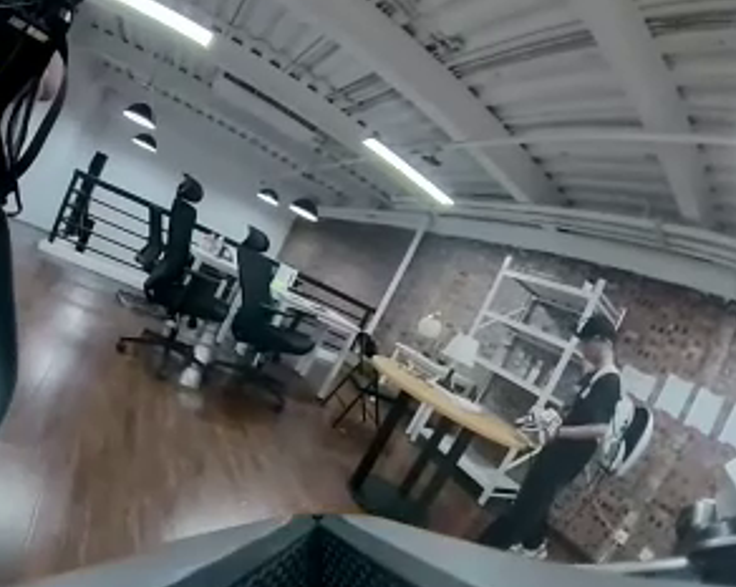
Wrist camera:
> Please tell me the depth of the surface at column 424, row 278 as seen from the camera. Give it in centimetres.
480.4 cm
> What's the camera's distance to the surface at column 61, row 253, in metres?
3.245 m
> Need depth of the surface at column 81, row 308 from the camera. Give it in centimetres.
234.4 cm
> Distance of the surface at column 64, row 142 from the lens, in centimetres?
396.4 cm
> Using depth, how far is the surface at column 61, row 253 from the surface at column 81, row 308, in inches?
59.5 in
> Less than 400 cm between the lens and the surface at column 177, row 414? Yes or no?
yes
